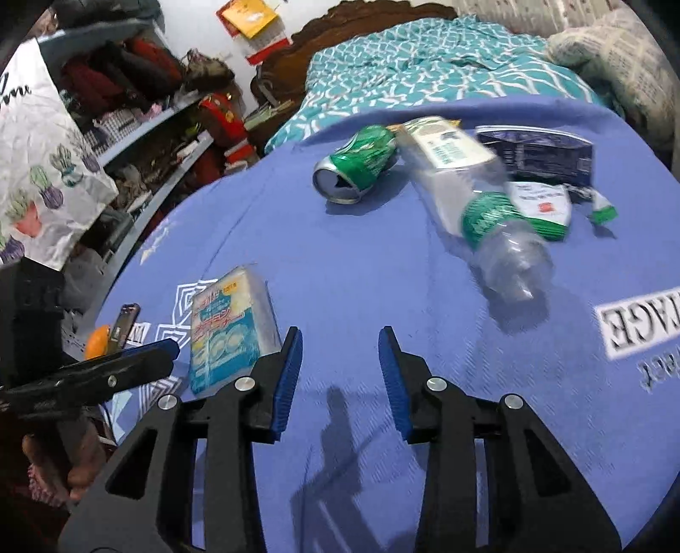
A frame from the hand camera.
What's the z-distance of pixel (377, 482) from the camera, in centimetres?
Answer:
Pixel (377, 482) sits 10.7cm from the camera.
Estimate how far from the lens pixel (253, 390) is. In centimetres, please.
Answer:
In camera coordinates, pixel (253, 390) has a depth of 7.4cm.
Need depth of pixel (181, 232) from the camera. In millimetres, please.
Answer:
Looking through the camera, pixel (181, 232) is about 468mm away.
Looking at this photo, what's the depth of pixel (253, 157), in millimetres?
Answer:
Pixel (253, 157) appears at a camera distance of 1801mm.
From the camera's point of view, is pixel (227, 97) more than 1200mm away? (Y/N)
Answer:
Y
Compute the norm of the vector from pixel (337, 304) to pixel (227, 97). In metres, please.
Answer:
distance from pixel (337, 304) to pixel (227, 97) is roughly 2.222m
